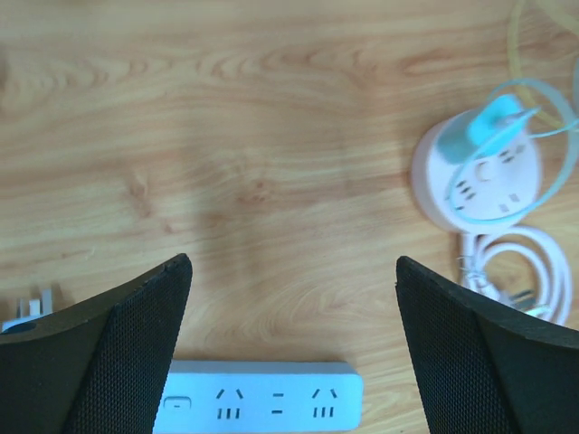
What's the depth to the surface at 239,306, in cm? approx. 27.8 cm
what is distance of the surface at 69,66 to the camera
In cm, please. approx. 25.6 cm
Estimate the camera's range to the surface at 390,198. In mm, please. approx. 295 mm
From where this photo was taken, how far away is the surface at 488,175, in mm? approx. 277 mm
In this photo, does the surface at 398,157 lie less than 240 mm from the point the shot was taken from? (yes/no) no
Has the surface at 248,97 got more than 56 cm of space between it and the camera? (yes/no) no
